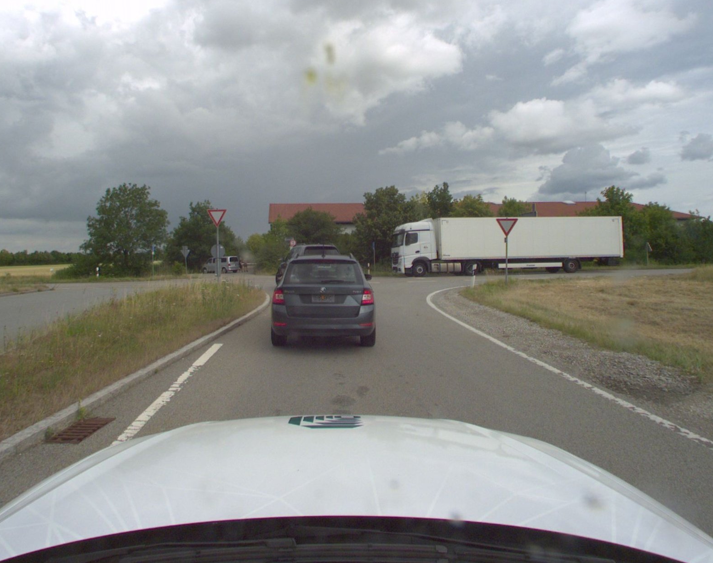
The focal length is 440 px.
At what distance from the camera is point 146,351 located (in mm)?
5904

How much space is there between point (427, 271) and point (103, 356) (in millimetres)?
26355

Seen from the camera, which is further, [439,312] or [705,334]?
[439,312]

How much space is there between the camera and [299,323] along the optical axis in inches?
249

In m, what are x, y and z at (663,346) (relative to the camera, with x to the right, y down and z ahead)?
(4.65, 0.96, 7.32)

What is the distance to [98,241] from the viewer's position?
35.0m

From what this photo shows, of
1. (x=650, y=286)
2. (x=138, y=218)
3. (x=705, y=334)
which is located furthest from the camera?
(x=138, y=218)

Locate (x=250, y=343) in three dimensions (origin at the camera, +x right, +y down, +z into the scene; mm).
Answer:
(-1748, 970, 7070)

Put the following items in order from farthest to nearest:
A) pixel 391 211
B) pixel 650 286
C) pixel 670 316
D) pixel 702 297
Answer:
pixel 391 211 > pixel 650 286 > pixel 702 297 > pixel 670 316

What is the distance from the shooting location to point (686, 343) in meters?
7.65

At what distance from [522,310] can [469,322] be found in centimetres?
171

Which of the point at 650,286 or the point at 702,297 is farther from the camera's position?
the point at 650,286

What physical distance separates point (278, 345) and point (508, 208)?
46405mm

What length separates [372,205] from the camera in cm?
4285

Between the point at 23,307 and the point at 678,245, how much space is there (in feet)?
176

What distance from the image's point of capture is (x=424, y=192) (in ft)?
184

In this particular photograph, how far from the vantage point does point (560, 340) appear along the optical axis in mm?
8100

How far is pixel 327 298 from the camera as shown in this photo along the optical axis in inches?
250

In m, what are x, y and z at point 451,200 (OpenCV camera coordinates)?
(10.22, -9.00, 49.27)

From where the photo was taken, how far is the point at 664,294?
49.9ft

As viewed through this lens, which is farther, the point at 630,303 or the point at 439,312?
the point at 630,303

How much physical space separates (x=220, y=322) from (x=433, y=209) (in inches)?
1739

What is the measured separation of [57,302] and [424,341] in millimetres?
12658
